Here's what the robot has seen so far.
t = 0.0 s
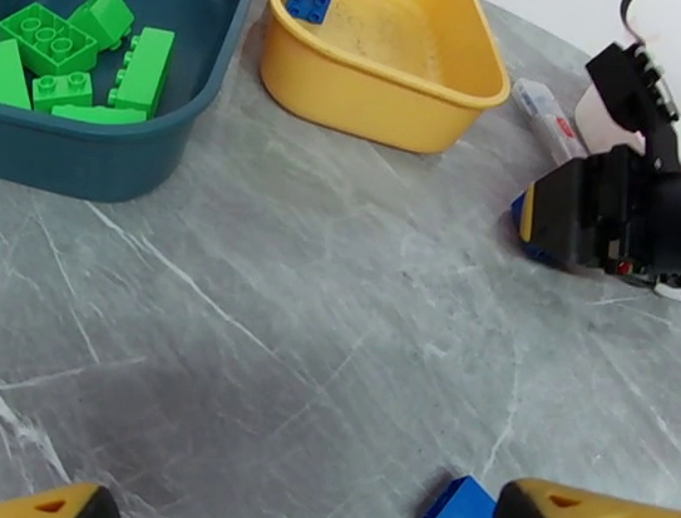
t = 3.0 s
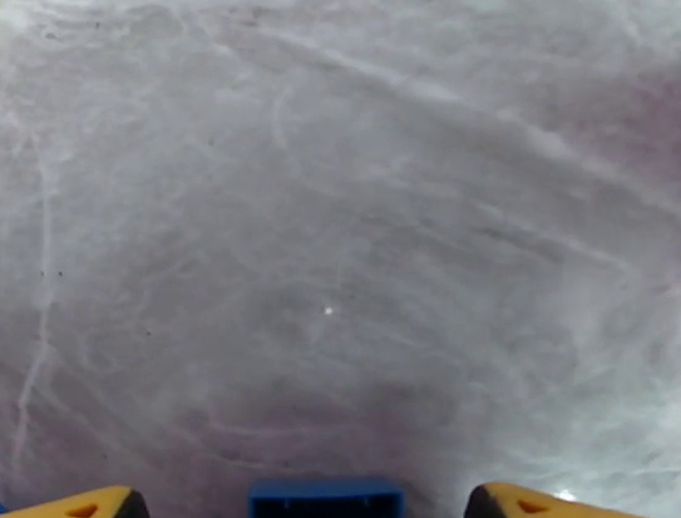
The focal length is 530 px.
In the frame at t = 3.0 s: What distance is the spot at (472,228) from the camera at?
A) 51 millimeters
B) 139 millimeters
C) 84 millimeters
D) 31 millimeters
B
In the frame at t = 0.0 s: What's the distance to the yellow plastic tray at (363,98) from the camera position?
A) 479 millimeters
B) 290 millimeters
B
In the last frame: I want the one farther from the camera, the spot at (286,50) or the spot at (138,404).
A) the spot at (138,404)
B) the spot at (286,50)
B
